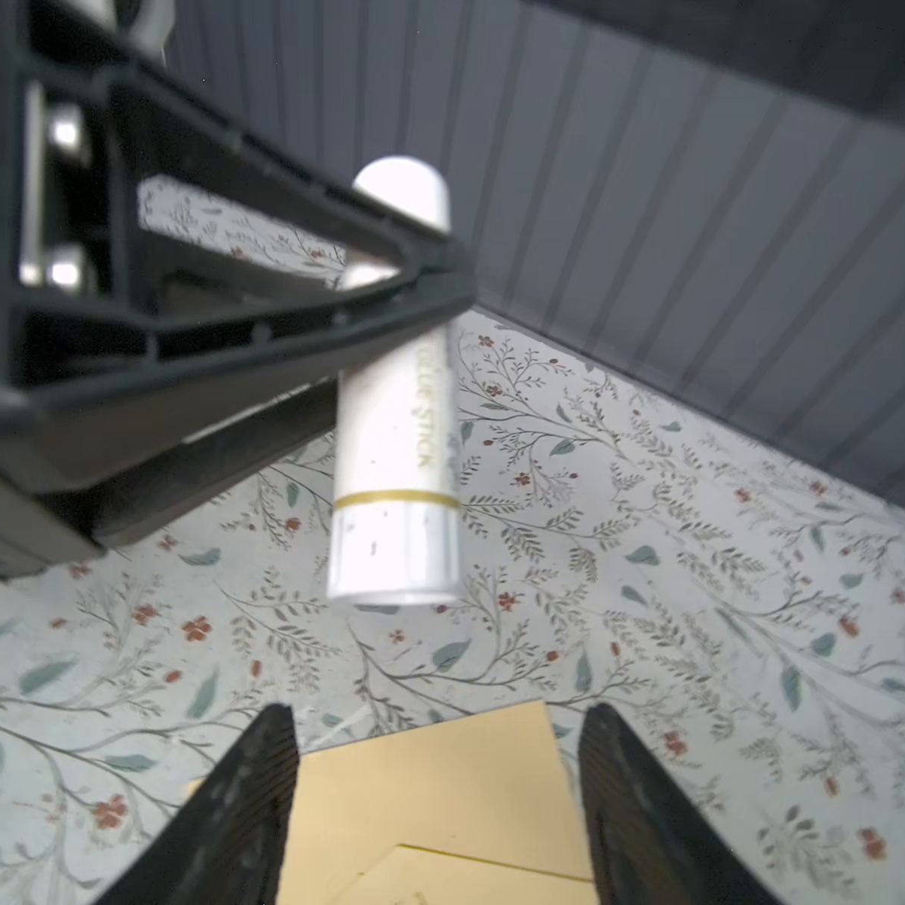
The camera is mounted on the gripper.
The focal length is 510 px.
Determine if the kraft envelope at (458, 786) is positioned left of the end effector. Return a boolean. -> False
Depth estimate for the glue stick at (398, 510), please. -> About 8.8 cm.
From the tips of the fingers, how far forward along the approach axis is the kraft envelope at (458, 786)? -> About 12.1 cm.
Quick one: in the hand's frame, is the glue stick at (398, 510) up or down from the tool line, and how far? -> 3.8 cm up.
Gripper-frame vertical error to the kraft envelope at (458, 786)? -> 22.0 cm down.
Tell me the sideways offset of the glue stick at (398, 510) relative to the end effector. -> 0.6 cm to the left.
